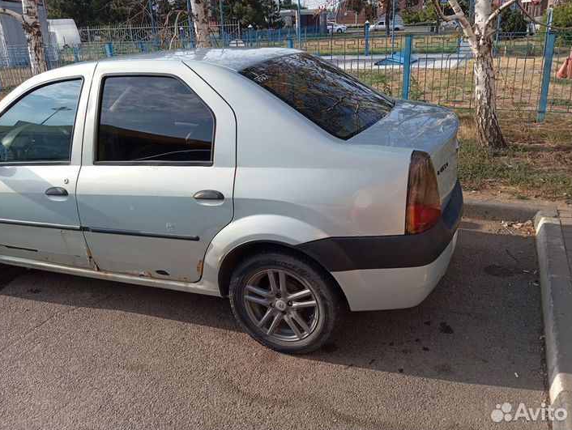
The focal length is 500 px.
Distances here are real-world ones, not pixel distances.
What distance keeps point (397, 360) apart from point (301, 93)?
1728mm

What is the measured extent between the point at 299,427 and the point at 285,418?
10cm

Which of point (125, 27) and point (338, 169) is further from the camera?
point (125, 27)

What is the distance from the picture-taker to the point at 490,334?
123 inches

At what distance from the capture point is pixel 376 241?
2623 millimetres

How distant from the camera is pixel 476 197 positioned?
504 centimetres

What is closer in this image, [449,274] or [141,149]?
[141,149]

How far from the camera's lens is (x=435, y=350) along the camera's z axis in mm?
3035

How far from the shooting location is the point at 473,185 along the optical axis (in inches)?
210

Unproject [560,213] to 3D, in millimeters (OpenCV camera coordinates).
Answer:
(2521, -15, 4560)

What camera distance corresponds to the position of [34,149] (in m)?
3.53

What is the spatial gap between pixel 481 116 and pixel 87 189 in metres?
5.19

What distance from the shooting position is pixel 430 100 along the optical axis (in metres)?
10.00

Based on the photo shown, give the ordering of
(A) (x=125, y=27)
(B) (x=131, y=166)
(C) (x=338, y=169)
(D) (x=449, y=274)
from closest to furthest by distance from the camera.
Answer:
1. (C) (x=338, y=169)
2. (B) (x=131, y=166)
3. (D) (x=449, y=274)
4. (A) (x=125, y=27)

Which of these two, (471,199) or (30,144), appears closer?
(30,144)

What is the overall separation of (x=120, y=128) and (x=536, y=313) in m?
3.01

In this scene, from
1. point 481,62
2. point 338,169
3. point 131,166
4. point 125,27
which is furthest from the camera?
point 125,27

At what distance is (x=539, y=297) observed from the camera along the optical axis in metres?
3.51

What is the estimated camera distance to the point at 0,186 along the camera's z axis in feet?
11.5

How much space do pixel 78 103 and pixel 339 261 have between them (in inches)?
79.9

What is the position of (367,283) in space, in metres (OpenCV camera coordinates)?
(0.45, 0.37, 2.73)

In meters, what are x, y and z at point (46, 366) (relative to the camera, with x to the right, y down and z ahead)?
(-1.49, 0.94, 3.09)

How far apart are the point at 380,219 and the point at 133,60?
192cm
